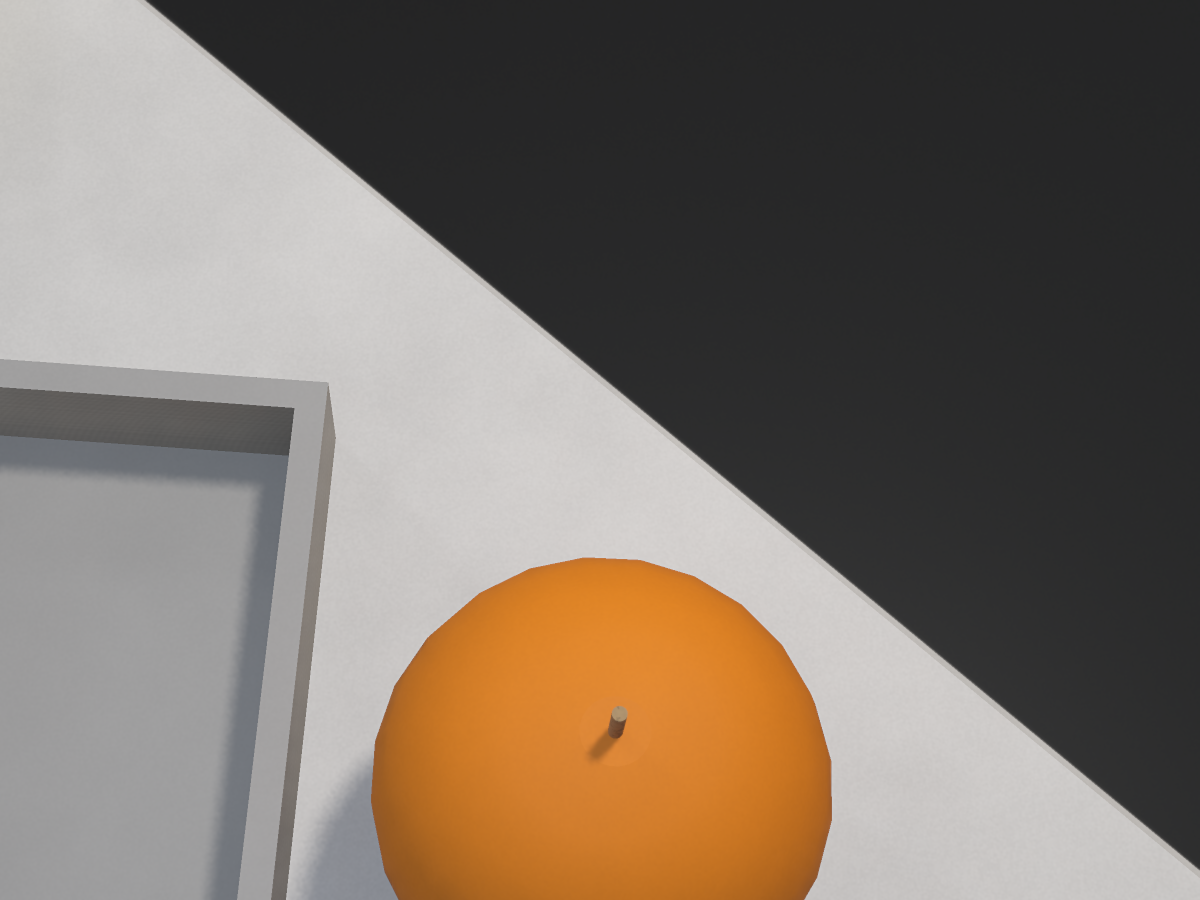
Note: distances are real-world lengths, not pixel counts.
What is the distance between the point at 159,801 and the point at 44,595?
0.048 meters

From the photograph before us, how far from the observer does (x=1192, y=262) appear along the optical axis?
4.800 feet

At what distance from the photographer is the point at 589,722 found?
1.138 ft

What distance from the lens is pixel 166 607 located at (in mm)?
425

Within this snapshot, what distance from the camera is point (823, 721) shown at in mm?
427

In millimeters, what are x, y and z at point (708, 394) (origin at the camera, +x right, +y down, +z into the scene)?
(71, -36, 1404)

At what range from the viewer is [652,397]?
140.0 centimetres

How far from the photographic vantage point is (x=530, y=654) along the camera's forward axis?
35.4 centimetres

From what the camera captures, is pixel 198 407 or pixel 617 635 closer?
pixel 617 635

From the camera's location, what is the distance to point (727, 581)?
43.7cm

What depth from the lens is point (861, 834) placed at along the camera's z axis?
0.418 metres

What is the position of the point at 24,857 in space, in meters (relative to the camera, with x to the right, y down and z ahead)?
(-0.108, 0.076, 0.404)

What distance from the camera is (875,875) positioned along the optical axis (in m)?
0.415

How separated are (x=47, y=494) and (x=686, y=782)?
15.8 centimetres

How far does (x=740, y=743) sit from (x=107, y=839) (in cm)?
13.1

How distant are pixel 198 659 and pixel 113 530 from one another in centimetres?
3.2

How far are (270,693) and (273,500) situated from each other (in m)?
0.054

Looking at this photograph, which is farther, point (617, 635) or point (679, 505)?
point (679, 505)

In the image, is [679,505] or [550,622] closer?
[550,622]

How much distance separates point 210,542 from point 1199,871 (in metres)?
0.205

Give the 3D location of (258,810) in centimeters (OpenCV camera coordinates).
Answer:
(-6.1, 6.4, 38.6)
